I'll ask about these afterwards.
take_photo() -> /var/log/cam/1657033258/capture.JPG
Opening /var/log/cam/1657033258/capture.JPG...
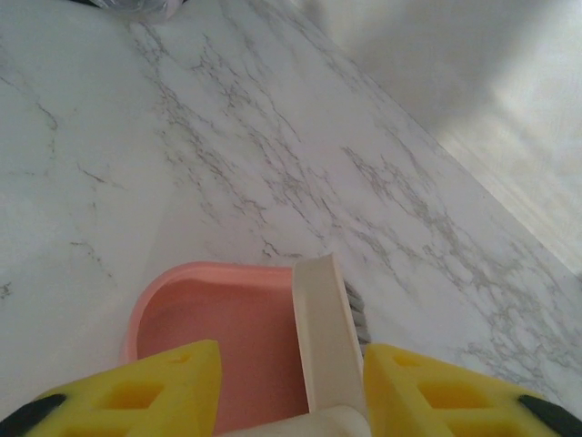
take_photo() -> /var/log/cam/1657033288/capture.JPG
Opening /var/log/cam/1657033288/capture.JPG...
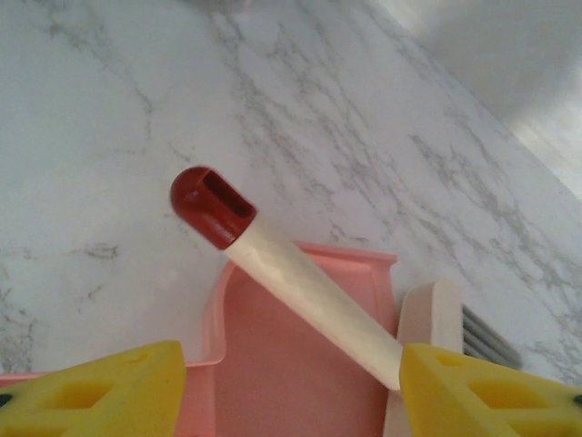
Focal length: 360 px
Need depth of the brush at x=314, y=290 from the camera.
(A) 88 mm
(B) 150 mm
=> B
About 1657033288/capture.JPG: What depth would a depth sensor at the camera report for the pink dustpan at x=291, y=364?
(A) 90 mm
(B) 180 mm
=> B
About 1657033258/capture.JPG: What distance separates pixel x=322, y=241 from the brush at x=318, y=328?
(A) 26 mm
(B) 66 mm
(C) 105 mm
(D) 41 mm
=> C
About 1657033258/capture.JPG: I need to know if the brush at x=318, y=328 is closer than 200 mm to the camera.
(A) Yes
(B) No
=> A
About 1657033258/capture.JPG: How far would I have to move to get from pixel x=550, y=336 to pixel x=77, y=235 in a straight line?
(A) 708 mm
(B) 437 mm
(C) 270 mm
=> B
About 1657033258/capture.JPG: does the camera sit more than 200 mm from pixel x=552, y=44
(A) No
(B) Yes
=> B
